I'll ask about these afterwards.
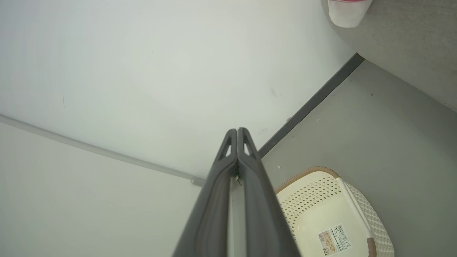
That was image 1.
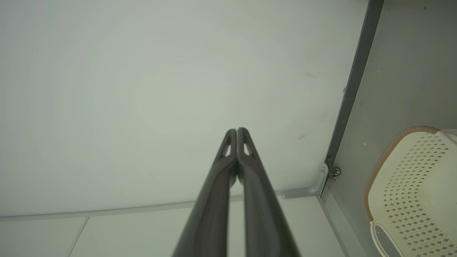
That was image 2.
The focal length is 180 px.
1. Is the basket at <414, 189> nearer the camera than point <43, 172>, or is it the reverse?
basket at <414, 189>
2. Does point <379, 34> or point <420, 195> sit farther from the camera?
point <379, 34>
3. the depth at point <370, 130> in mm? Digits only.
559
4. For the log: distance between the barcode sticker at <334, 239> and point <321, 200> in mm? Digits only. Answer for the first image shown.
97
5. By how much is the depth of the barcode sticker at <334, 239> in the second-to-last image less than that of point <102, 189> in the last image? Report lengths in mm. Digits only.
351
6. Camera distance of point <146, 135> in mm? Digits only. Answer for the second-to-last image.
734
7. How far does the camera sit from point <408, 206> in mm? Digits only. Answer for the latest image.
405
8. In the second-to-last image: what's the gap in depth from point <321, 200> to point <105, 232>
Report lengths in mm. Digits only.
109
